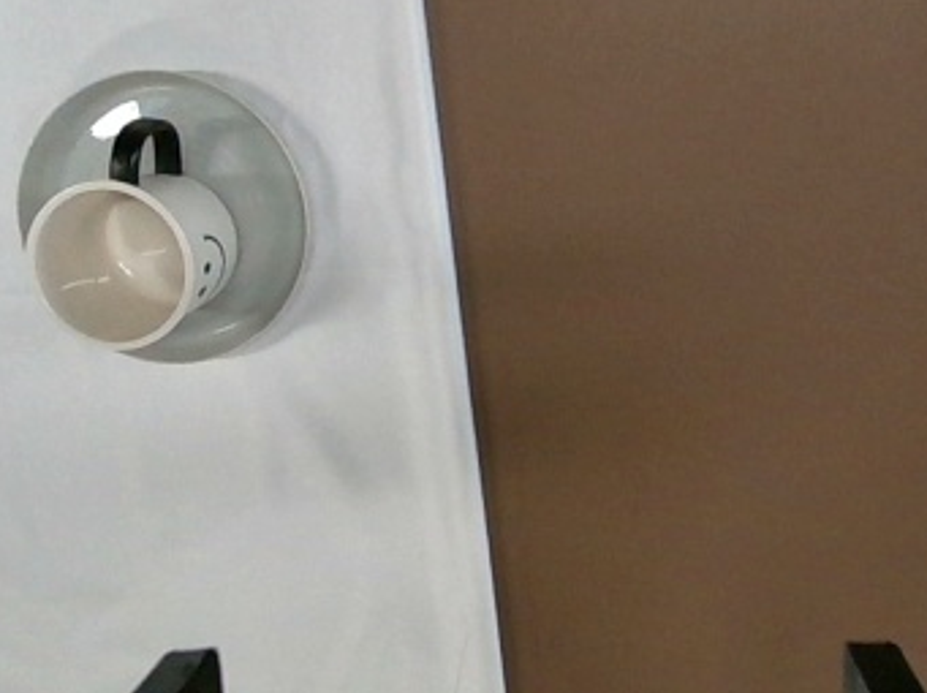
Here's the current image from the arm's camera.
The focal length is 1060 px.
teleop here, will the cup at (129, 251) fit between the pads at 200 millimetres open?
Yes.
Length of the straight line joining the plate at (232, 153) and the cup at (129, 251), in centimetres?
8.5
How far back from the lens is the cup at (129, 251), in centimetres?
62.7
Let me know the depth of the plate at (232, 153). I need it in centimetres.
65.1
